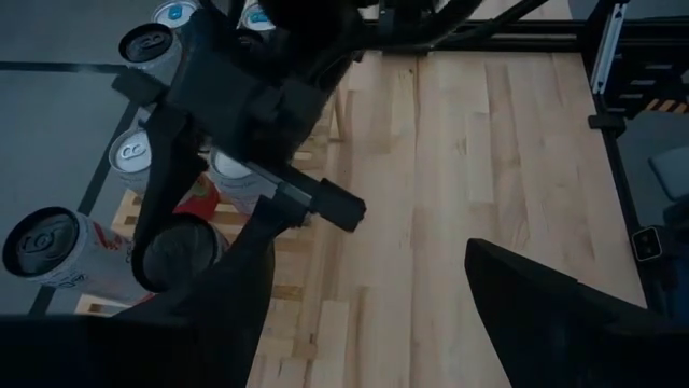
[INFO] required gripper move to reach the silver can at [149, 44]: 21 centimetres to the left; 8 centimetres up; 28 centimetres forward
